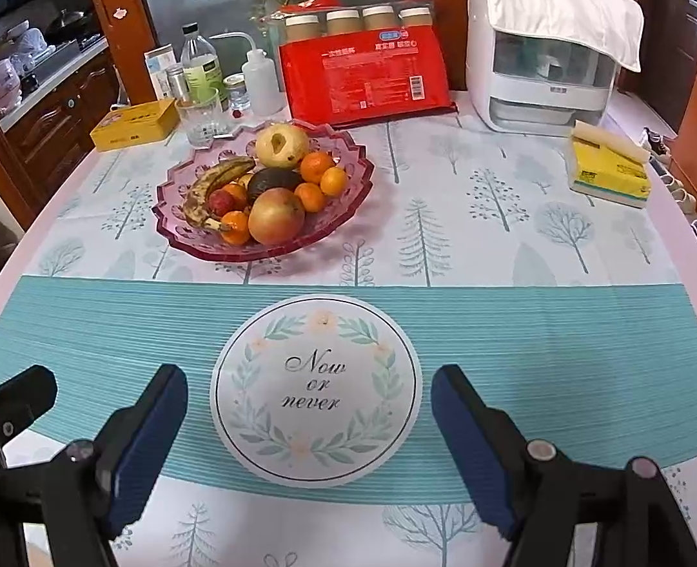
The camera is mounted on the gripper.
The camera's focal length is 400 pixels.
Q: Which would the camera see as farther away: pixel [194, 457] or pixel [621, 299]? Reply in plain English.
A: Depth comparison of pixel [194, 457] and pixel [621, 299]: the farther is pixel [621, 299].
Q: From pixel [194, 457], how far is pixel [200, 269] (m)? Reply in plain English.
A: Taking depth into account, pixel [194, 457] and pixel [200, 269] are 0.235 m apart.
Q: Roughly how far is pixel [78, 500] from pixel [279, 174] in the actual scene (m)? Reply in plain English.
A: The Euclidean distance from pixel [78, 500] to pixel [279, 174] measures 0.471 m.
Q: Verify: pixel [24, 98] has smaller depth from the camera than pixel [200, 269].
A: no
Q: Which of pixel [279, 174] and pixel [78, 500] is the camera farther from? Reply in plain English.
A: Between pixel [279, 174] and pixel [78, 500], the object deeper in the scene is pixel [279, 174].
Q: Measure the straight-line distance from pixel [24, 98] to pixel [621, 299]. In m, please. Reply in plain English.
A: In the real scene, pixel [24, 98] and pixel [621, 299] are separated by 1.908 m, point to point.
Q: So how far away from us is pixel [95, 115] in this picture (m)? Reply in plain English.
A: The image puts pixel [95, 115] at a depth of 1.482 m.
